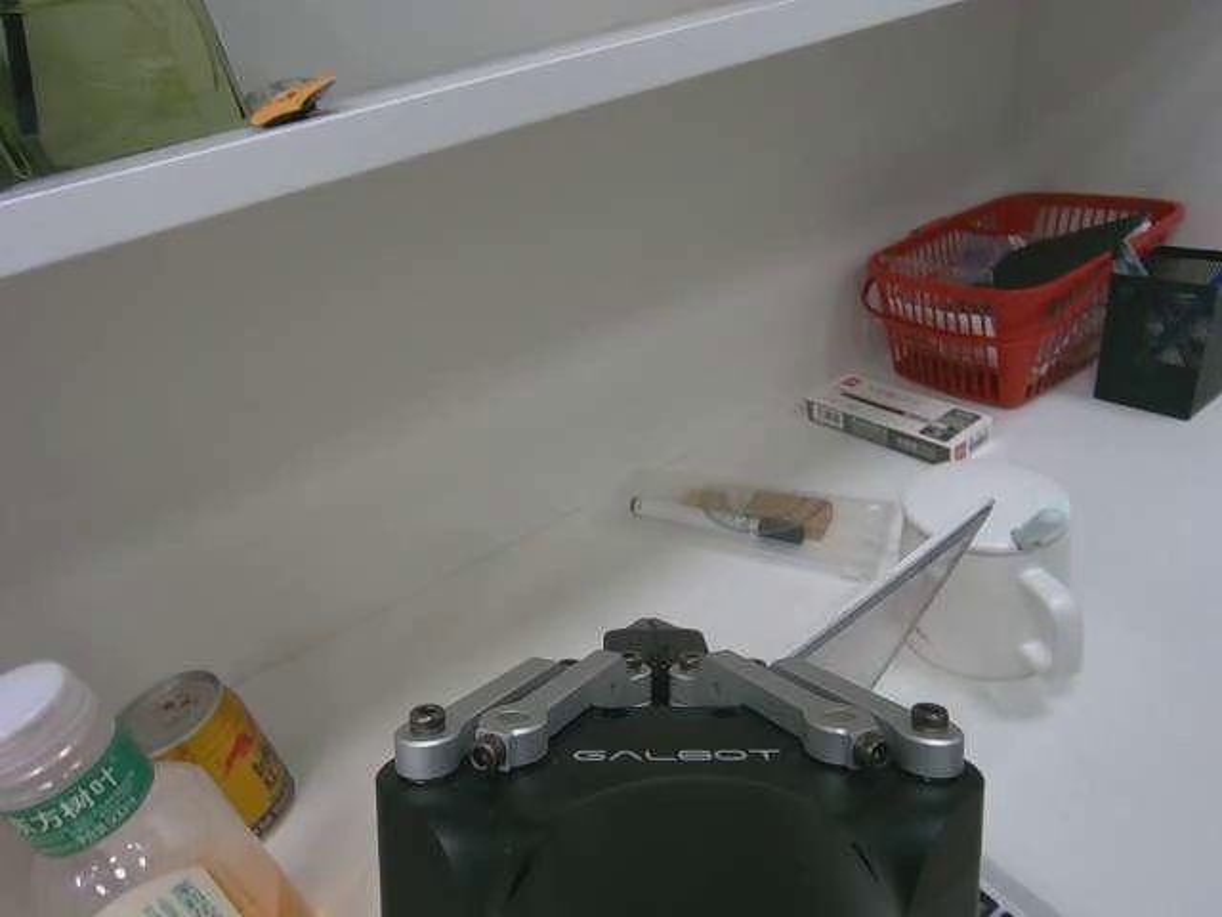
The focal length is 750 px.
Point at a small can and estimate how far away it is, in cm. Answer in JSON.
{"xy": [188, 717], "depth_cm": 39.6}
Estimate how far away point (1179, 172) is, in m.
0.659
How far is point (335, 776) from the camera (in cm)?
45.8
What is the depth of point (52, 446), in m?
0.446
